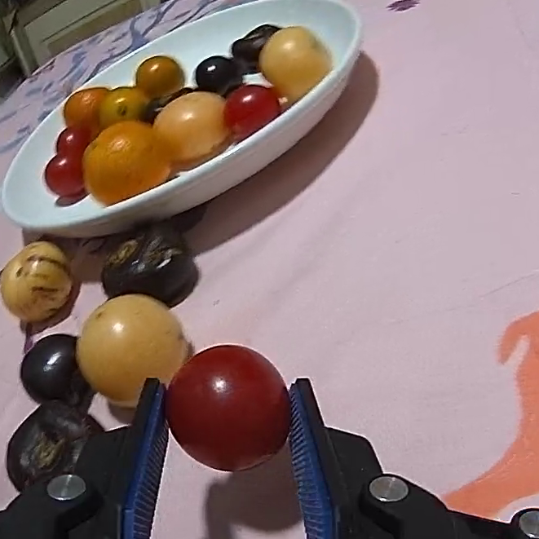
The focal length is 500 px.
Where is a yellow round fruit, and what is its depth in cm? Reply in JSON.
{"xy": [133, 338], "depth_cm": 16.7}
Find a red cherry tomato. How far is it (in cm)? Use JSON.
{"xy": [227, 401], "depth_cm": 10.9}
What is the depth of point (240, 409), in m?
0.109
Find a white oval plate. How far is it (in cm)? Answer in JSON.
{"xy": [165, 199], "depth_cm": 21.7}
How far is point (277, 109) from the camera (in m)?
0.249
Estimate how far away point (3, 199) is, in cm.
29.6
